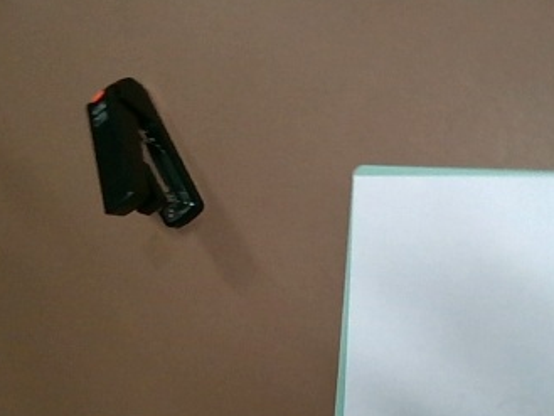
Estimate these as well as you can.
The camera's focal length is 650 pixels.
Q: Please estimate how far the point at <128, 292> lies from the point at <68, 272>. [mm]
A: 75 mm
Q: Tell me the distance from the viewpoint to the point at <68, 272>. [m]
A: 0.643 m
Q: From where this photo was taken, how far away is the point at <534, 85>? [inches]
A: 18.2 in
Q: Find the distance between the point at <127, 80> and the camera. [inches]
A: 23.3 in
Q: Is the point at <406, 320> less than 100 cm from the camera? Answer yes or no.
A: yes
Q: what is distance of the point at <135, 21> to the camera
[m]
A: 0.625 m
